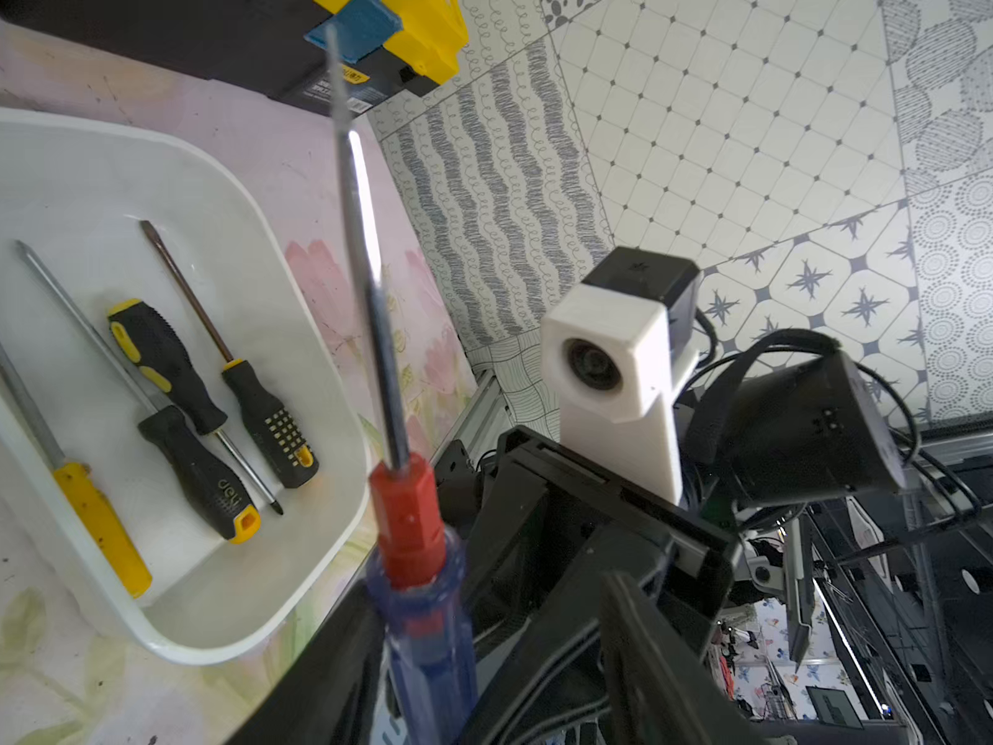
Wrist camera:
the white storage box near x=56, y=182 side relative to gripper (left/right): left
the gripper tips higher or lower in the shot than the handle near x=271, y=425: lower
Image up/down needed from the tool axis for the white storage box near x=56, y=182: up
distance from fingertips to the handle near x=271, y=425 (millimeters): 249
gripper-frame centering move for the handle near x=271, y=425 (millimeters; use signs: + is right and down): -154, 80
